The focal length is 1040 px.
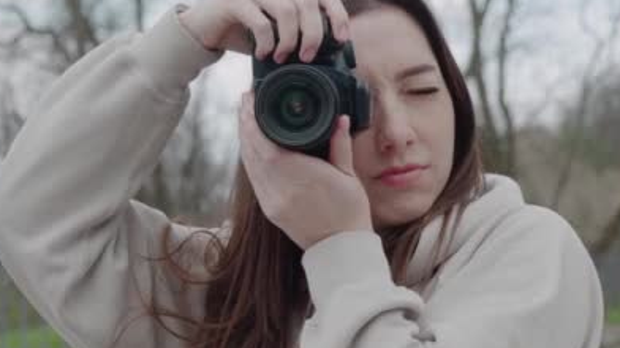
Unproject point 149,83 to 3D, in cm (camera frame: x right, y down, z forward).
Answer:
(-21, -12, 135)

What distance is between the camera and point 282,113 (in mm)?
1200

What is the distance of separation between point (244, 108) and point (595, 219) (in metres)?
21.6

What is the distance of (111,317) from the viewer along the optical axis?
4.68 feet

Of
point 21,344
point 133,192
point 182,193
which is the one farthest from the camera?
point 182,193

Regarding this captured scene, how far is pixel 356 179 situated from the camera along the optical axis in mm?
1211

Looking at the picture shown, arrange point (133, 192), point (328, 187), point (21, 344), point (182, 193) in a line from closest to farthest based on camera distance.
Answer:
1. point (328, 187)
2. point (133, 192)
3. point (21, 344)
4. point (182, 193)

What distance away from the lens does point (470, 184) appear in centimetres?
141

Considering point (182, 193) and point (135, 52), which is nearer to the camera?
point (135, 52)

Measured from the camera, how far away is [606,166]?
24648 mm

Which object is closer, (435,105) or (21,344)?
(435,105)

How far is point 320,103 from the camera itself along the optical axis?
1.19 meters

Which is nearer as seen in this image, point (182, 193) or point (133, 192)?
point (133, 192)

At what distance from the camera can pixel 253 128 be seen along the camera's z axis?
1.22m

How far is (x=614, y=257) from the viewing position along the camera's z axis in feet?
53.5

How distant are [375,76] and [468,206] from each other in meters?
0.21

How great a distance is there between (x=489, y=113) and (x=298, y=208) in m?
7.38

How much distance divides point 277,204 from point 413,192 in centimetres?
22

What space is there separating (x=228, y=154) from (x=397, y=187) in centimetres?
1519

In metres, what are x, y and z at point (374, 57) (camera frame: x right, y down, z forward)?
(0.08, -0.15, 1.36)

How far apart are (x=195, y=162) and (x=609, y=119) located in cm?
1241

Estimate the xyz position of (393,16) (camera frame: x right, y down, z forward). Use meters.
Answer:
(0.11, -0.21, 1.40)

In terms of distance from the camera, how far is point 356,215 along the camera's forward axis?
47.1 inches
